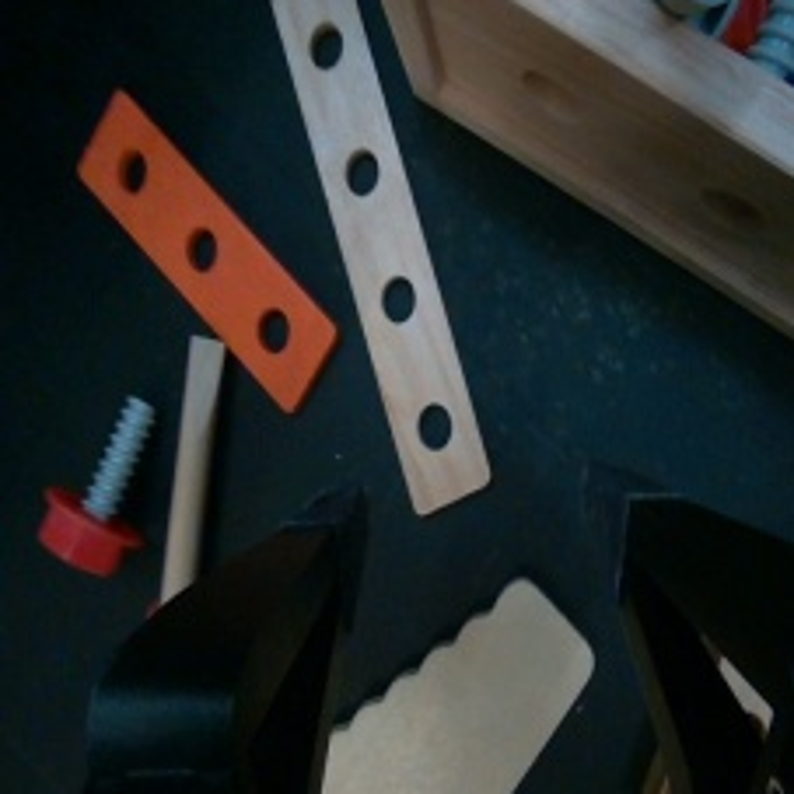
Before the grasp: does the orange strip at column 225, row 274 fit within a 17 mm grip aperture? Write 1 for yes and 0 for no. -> 0
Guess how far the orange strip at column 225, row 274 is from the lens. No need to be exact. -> around 20 cm
